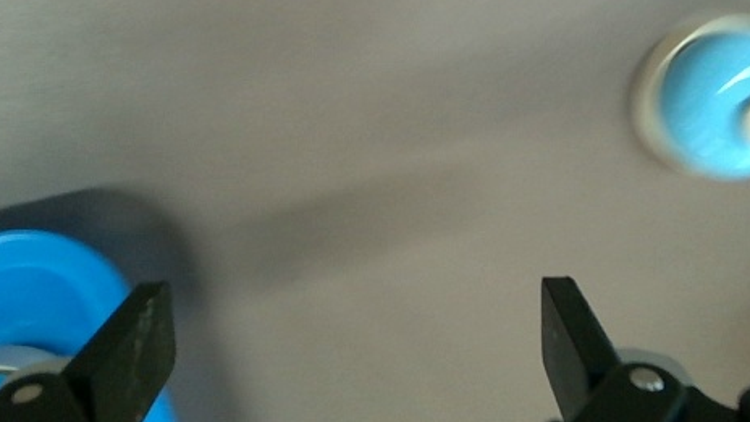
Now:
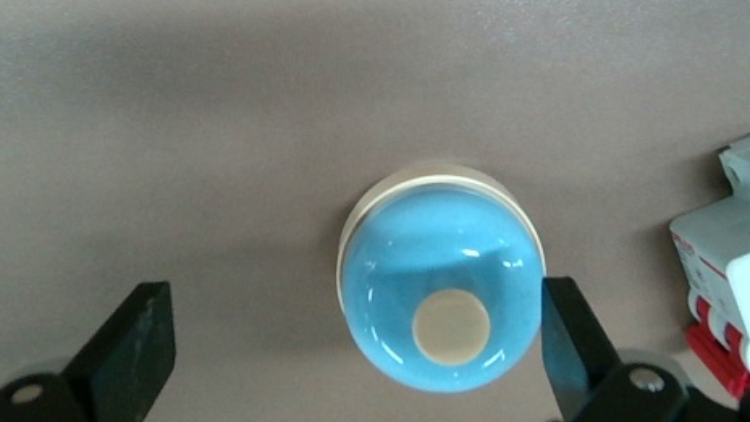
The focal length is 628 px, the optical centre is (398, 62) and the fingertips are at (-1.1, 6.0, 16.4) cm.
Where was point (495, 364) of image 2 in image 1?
out of view
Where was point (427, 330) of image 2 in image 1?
out of view
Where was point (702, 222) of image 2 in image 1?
out of view
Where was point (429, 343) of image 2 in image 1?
out of view
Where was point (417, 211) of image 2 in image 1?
[720, 51]
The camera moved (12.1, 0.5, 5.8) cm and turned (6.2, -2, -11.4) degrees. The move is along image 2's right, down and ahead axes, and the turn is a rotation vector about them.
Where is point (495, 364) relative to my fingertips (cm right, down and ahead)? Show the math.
Same point in image 1: out of view, so can't triangulate
Estimated depth ≈ 16.5 cm
Right of the camera = (x - centre x) * depth / focal length = (495 - 398) * 16.5 / 628 = 2.5 cm
Down from the camera = (y - centre y) * depth / focal length = (364 - 62) * 16.5 / 628 = 7.9 cm
From the fingertips = (right, down, depth) - fingertips = (2.5, 7.9, 16.5) - (-1.1, 6.0, 16.4) = (3.6, 1.9, 0.1) cm
Between the fingers? no
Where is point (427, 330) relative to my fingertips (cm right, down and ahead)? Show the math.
Same point in image 1: out of view, so can't triangulate
Estimated depth ≈ 15.8 cm
Right of the camera = (x - centre x) * depth / focal length = (427 - 398) * 15.8 / 628 = 0.7 cm
Down from the camera = (y - centre y) * depth / focal length = (330 - 62) * 15.8 / 628 = 6.7 cm
From the fingertips = (right, down, depth) - fingertips = (0.7, 6.7, 15.8) - (-1.1, 6.0, 16.4) = (1.8, 0.7, -0.6) cm
Between the fingers? yes
